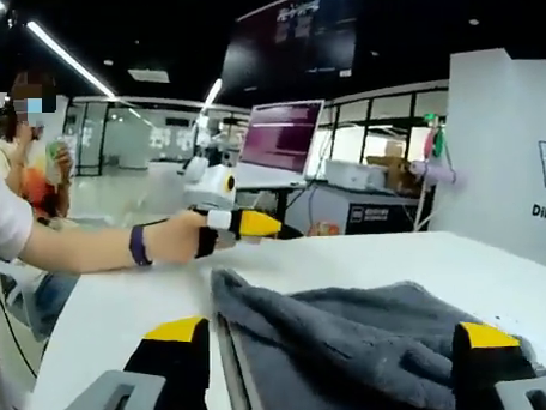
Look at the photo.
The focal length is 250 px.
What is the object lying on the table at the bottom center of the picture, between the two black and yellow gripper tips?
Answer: It is a dark grey towel or cloth.
Please tell me the depth of the monitor at column 281, row 136 as seen from the camera. Answer in centimetres. Roughly is fine. Spell it out.
Answer: Seventy-eight centimetres
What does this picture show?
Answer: In an office or lab-like room, an arm reaches over a white table with a grey cloth on it, holding a black, white and yellow gripper-like tool, with screens and another person in the background.
I want to know how far the towel at column 346, row 367 is from the camera. Answer in centimetres. Roughly is fine. Spell it out.
Answer: Fifteen centimetres
If you measured straight from the spot at pixel column 480, row 225 to the towel at column 346, row 367 with a ruler, what would you get, in centimetres? Roughly is fine. Spell it out.
Answer: Two hundred sixty-one centimetres
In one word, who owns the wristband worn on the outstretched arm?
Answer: Unknown
What is the true 3D distance from the spot at pixel column 484, row 222 to the monitor at column 281, row 136, in centimetres? Roughly is fine. Spell it out.
Answer: Two hundred thirty centimetres
